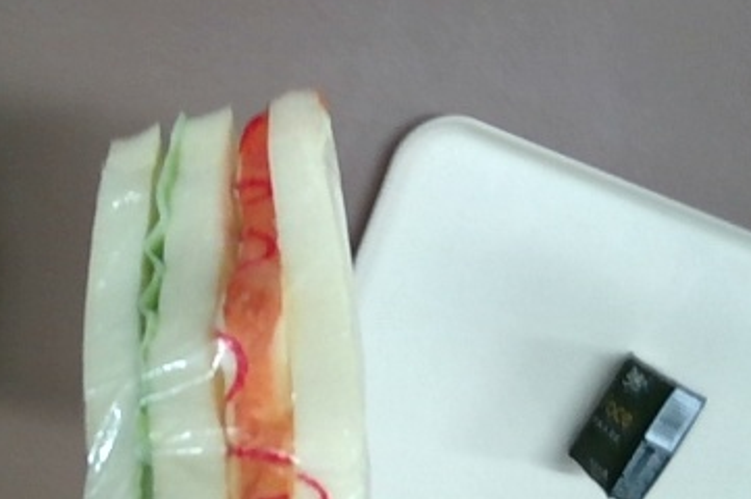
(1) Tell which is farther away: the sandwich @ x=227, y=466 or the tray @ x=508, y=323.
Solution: The farther one is the tray.
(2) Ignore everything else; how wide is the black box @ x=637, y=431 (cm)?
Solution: Close to 5.3 centimetres.
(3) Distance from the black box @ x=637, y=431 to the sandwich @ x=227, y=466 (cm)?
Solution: Roughly 37.2 centimetres in a straight line.
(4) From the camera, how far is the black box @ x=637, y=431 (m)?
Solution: About 0.443 metres from the camera.
